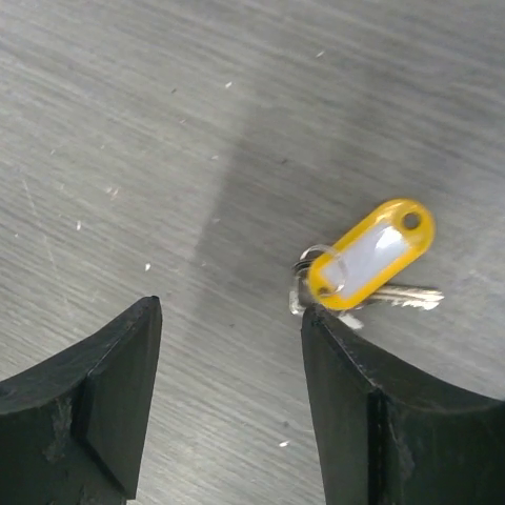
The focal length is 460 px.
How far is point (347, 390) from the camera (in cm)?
8.8
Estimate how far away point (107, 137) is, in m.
0.18
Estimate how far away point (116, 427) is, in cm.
9.6
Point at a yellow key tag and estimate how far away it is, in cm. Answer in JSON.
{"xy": [387, 241], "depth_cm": 15.7}
